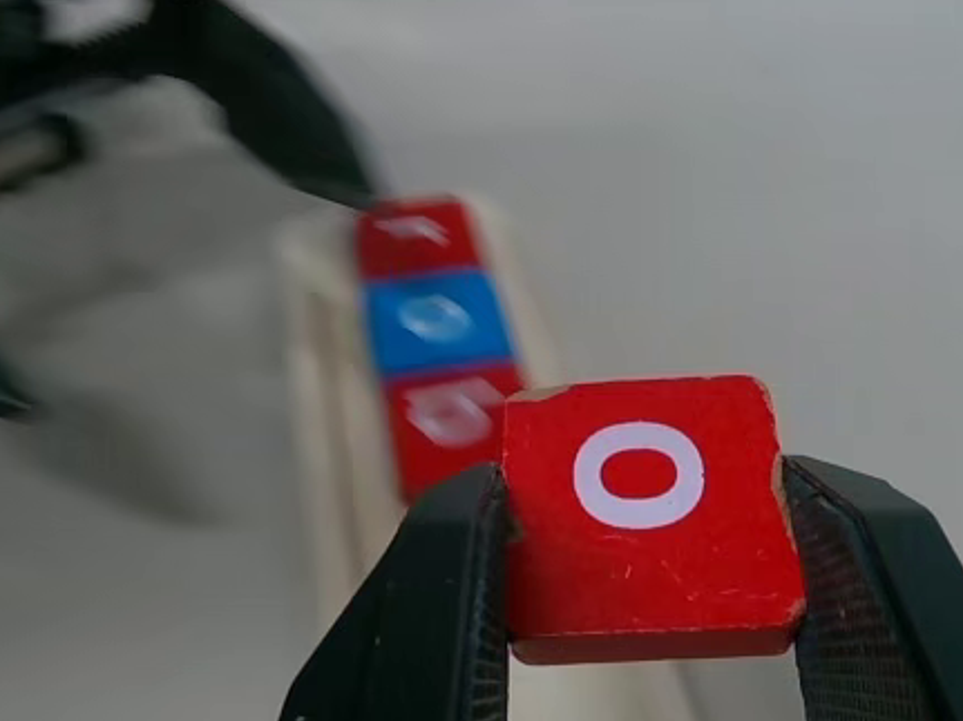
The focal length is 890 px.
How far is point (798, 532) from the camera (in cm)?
9.1
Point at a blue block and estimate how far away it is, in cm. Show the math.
Location: (441, 320)
Edges: (370, 330), (501, 313)
Apparent size = √((501 − 370)² + (330 − 313)²) = 132 px
Actual size ≈ 3.1 cm
Distance = focal length × actual size ÷ apparent size = 890 × 3.1 ÷ 132 = 20.9 cm
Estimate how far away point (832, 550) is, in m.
0.081
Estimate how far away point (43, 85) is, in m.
0.198
